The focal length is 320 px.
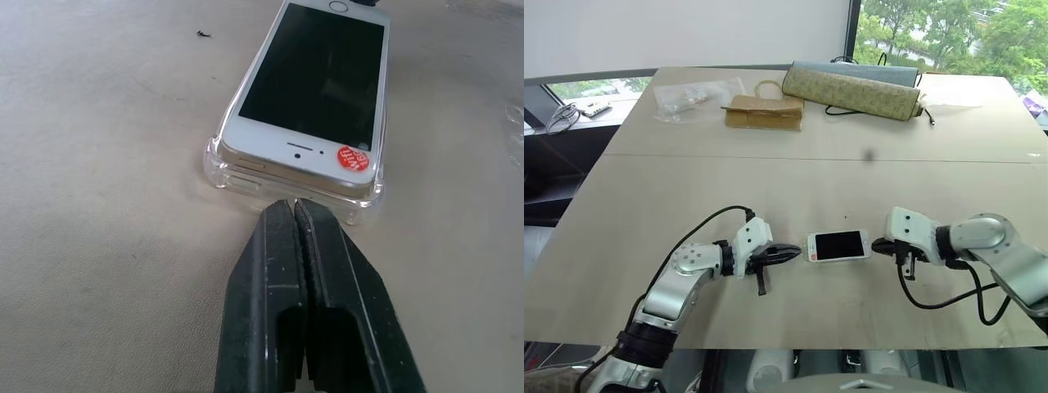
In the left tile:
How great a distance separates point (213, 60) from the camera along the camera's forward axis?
0.15 m

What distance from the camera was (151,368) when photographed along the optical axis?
77 millimetres

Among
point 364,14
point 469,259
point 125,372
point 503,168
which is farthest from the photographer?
point 364,14

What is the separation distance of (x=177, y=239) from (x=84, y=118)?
0.06 m

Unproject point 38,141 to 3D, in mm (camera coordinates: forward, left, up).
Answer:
(113, 79, 20)

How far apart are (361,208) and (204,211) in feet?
0.17

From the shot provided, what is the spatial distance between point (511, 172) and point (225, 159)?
114mm

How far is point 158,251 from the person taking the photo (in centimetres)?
9.5

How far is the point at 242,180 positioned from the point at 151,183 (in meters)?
0.03

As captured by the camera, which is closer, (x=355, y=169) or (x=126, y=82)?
(x=355, y=169)

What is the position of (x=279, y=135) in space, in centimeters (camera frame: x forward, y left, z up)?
(11.6, -0.6, 2.2)

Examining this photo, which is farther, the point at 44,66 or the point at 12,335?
the point at 44,66

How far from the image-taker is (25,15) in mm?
153

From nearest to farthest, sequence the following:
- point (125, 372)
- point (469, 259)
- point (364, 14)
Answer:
point (125, 372)
point (469, 259)
point (364, 14)

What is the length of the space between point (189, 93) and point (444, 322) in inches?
4.80

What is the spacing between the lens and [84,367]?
75mm

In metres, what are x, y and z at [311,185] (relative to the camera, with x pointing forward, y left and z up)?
(0.110, -0.017, 0.004)

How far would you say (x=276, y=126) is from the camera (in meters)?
0.12

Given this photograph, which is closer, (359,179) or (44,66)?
(359,179)

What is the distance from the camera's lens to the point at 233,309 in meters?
0.06

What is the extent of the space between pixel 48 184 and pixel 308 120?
91mm

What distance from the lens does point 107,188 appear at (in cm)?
10.6

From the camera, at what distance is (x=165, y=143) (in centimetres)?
11.9
